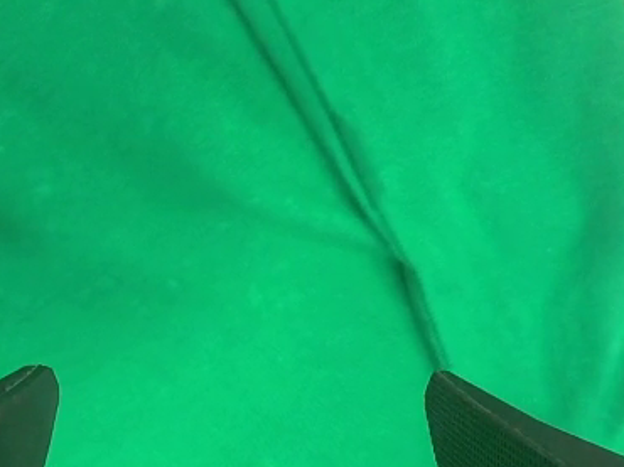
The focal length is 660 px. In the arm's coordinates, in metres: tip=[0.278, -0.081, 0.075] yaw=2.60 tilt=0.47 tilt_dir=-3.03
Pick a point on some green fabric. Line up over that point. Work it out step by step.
Green fabric: pixel (238, 161)
Going straight down, the gripper lands at: (160, 259)
Gap right in the image ≈ 0.024 m
Gap up in the image ≈ 0.027 m
Image right, in the arm's axes = (cos(yaw), sin(yaw)) = (cos(2.60), sin(2.60)) = (-0.857, 0.516)
Image up, in the arm's axes = (-sin(yaw), cos(yaw)) = (-0.516, -0.857)
Move = gap right × image right + gap up × image up = 0.024 × (-0.857, 0.516) + 0.027 × (-0.516, -0.857) = (-0.035, -0.011) m
Target = tip + move = (0.278, -0.081) + (-0.035, -0.011) = (0.243, -0.092) m
Distance to move = √((-0.035)² + (-0.011)²) = 0.037 m
Lined up to begin with (within 0.02 m)? 0.037 ≥ 0.02, so no
